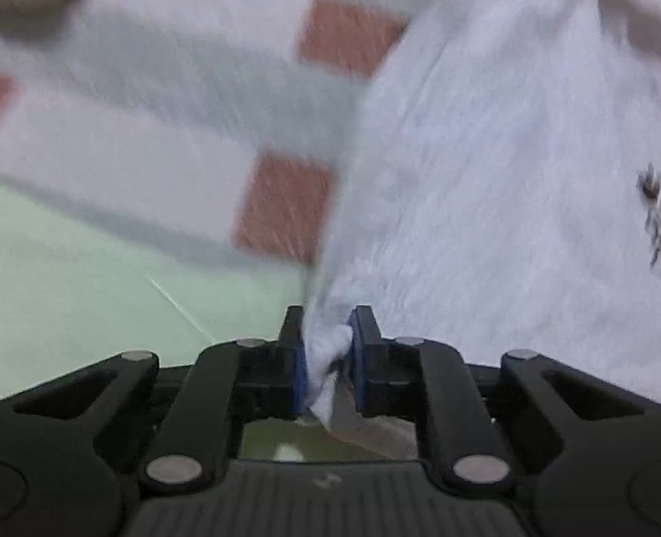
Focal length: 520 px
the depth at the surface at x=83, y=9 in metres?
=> 0.26
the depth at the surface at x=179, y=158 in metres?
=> 0.24
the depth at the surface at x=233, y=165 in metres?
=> 0.24
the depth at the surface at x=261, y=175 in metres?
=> 0.24
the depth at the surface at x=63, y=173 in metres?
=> 0.22
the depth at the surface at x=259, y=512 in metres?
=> 0.06
